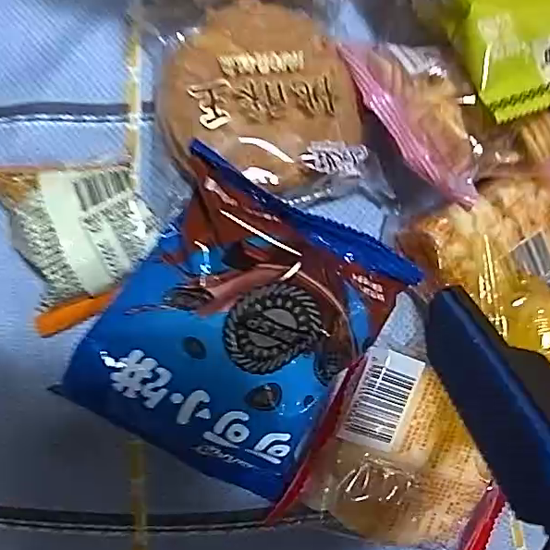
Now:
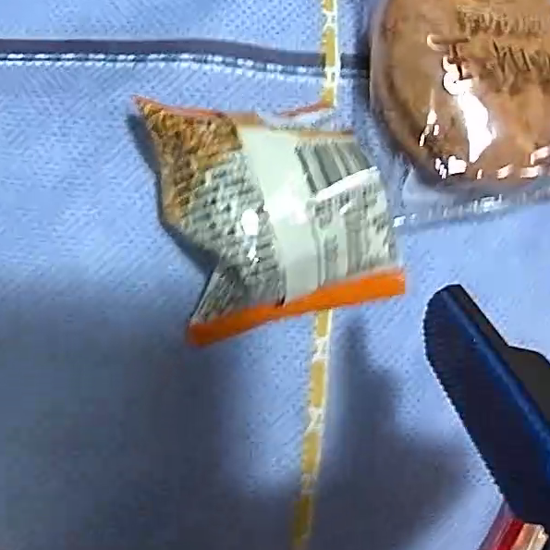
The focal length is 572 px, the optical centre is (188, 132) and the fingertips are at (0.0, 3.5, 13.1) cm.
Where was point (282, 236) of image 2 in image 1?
[66, 245]
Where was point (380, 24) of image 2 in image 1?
[162, 77]
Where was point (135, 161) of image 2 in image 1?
out of view
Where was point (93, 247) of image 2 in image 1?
out of view
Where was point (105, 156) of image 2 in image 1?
out of view
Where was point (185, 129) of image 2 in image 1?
[6, 180]
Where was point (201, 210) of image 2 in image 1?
[22, 234]
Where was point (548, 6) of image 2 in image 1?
[312, 41]
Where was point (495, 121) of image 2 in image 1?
[255, 144]
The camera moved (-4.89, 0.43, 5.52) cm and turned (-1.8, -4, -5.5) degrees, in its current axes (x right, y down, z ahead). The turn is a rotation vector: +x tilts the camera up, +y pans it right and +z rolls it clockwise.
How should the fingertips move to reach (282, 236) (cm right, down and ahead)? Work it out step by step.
Match in image 1: (66, 245)
Lens distortion: small
Without the rotation = (66, 245) rotated by (1.8, 4, 5.5) degrees = (99, 215)
Disparity in x = 99 - 282 = -183 px
Pixels from centre = 99 - 188 = -89 px
Depth = (focal length * move right - pixels from centre * move ahead) / disparity = (572 * (-4.89) - (-89) * 5.52) / (-183) = (-2797.08 - (-491.28)) / (-183) = -2305.8 / (-183) = 12.6 cm
Right of the camera = (x - centre x) * depth / focal length = (282 - 188) * 12.6 / 572 = 2.1 cm
Down from the camera = (y - centre y) * depth / focal length = (236 - 132) * 12.6 / 572 = 2.3 cm
Offset = (right, down, depth) - fingertips = (2.1, 2.3, 12.6) - (0.0, 3.5, 13.1) = (2.1, -1.2, -0.5) cm
Between the fingers? maybe
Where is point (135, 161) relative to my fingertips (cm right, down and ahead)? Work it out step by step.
Match in image 1: out of view, so can't triangulate
Estimated depth ~ 16.5 cm
Right of the camera = (x - centre x) * depth / focal length = (135 - 188) * 16.5 / 572 = -1.5 cm
Down from the camera = (y - centre y) * depth / focal length = (161 - 132) * 16.5 / 572 = 0.8 cm
Offset = (right, down, depth) - fingertips = (-1.5, 0.8, 16.5) - (0.0, 3.5, 13.1) = (-1.5, -2.7, 3.4) cm
Between the fingers? no
